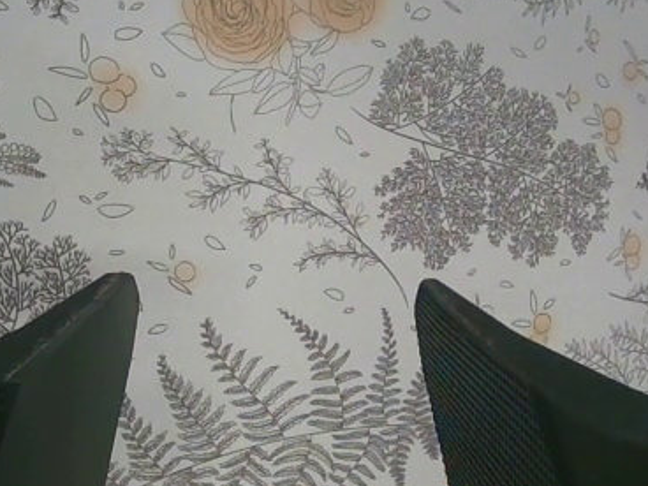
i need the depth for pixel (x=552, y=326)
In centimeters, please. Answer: ~31.3 cm
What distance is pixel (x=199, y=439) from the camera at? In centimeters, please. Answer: ~24.6 cm
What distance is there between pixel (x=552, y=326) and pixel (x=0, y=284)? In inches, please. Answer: ~8.9 in
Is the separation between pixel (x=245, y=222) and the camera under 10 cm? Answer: No
